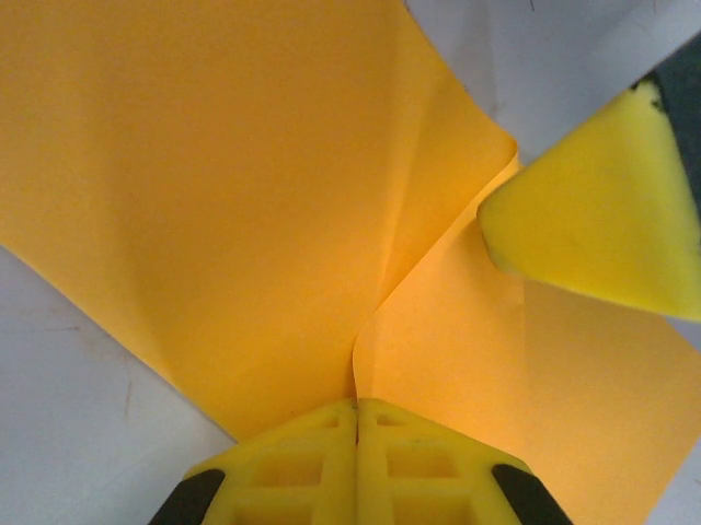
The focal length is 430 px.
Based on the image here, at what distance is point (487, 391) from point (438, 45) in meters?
0.09

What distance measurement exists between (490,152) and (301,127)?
0.05 meters

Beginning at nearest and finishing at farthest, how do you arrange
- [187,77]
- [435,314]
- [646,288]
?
[646,288] → [187,77] → [435,314]

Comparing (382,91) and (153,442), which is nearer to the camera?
(153,442)

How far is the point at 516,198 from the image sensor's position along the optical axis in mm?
79

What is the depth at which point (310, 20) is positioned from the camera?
9.5 cm

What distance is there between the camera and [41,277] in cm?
7.3

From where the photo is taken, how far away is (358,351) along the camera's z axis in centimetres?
9.6

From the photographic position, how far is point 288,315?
9.0 cm

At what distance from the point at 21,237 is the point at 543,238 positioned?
0.09 m

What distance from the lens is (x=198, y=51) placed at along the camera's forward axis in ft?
0.28

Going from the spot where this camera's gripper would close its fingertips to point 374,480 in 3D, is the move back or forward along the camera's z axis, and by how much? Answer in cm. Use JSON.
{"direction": "back", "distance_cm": 3.4}

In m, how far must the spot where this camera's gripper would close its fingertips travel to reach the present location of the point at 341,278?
0.03

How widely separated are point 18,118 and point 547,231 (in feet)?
0.30

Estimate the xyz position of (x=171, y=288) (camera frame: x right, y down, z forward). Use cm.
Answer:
(-3.4, 0.5, 8.1)

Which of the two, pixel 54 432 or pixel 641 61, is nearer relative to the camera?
pixel 54 432

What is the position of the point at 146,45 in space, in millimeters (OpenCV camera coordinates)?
(-39, -41, 81)

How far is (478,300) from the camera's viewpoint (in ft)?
0.36

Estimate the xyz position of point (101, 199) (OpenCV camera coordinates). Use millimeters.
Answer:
(-45, -11, 77)

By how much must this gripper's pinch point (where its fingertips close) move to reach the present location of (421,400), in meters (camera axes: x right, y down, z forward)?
(0.015, -0.002, 0.009)

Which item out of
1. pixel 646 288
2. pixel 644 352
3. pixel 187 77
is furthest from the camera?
pixel 644 352

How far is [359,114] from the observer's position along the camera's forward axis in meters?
0.10

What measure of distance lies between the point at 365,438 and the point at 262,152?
59mm

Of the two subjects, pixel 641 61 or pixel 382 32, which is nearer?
pixel 382 32

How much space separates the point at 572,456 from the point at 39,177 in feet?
0.47

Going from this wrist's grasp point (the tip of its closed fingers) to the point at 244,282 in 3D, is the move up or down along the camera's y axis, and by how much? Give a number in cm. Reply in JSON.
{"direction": "up", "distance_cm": 3.1}

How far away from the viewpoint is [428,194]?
0.11 metres
